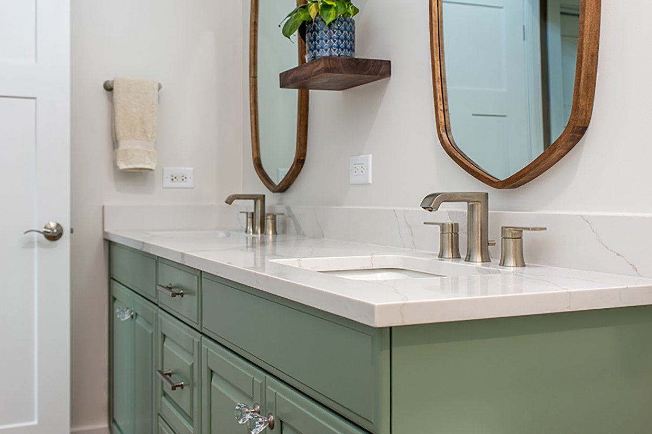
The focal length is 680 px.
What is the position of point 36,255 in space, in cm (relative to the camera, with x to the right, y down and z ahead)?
(-102, 14, 241)

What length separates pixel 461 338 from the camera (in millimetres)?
928

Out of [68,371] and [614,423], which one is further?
[68,371]

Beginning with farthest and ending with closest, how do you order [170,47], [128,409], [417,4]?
[170,47] → [128,409] → [417,4]

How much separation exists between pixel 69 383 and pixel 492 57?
1932 mm

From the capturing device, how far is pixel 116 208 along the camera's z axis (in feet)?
8.85

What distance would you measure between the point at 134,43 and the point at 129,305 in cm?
109

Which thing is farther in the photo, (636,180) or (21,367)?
(21,367)

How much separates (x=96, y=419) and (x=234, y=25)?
1.72 meters

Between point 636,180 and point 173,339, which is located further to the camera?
point 173,339

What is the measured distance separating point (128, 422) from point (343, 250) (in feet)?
3.75

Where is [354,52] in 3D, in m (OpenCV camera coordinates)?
(0.08, -0.47, 1.94)

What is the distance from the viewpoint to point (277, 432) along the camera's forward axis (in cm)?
118

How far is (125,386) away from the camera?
2.43 m

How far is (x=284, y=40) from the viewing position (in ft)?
8.07

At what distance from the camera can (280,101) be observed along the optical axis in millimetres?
2518

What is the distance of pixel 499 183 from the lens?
1456 mm

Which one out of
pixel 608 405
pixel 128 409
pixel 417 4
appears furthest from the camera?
pixel 128 409

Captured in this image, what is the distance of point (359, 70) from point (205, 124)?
1226mm

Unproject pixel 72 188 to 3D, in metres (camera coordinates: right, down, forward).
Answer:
(-0.98, -0.11, 2.65)

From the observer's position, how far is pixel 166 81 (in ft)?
9.21

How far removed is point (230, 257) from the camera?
151 cm

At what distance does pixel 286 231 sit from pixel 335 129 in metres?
0.48
